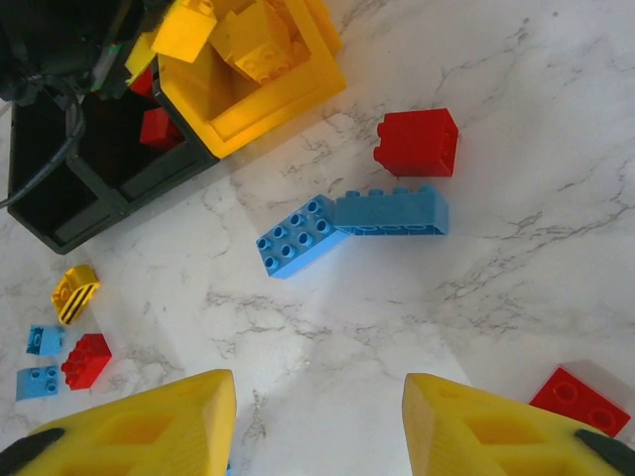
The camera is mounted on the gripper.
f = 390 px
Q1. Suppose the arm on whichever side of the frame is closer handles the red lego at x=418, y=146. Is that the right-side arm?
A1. Yes

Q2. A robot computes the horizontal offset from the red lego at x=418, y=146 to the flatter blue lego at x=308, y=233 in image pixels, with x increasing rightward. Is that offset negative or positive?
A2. Negative

